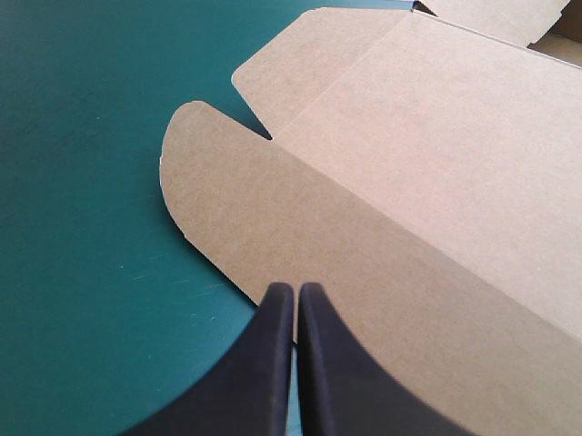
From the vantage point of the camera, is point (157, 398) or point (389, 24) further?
point (389, 24)

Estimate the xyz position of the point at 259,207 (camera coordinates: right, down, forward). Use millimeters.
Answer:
(-23, 8, 335)

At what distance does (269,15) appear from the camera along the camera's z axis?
60.4cm

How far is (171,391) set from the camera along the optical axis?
0.856 feet

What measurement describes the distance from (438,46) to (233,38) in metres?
0.276

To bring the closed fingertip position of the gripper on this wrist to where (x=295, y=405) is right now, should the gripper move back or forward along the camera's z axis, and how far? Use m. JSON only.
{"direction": "forward", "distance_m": 0.129}

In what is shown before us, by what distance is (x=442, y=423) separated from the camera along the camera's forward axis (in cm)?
6.2

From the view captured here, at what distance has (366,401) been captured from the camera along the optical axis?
0.068 meters

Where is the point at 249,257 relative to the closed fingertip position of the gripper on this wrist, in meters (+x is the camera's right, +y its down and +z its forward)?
(-0.030, 0.011, 0.195)

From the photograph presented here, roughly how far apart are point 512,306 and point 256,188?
0.188 meters

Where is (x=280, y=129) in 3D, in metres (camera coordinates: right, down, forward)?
(-0.008, -0.056, 0.371)

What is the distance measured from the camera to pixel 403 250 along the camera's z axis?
0.292 m

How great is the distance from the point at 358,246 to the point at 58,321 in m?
0.202

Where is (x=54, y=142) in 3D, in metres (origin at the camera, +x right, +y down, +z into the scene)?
(-0.223, -0.052, 0.428)

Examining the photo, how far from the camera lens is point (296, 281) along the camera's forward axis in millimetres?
298

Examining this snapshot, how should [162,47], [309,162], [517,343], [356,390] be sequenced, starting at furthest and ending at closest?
[162,47]
[309,162]
[517,343]
[356,390]

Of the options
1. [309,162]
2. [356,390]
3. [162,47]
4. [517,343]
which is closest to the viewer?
[356,390]

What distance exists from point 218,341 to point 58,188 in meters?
0.208

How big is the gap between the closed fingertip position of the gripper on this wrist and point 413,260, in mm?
182

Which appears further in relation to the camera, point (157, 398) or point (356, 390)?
point (157, 398)

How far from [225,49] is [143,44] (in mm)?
103

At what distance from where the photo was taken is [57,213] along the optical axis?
0.364m

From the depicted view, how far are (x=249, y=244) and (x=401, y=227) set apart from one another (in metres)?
0.107

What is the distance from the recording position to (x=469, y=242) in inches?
11.44

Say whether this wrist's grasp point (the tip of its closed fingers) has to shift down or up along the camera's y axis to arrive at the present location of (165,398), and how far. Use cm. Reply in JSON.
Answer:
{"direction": "down", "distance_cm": 8.3}

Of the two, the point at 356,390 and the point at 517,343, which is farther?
the point at 517,343

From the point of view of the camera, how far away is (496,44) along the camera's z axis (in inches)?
15.08
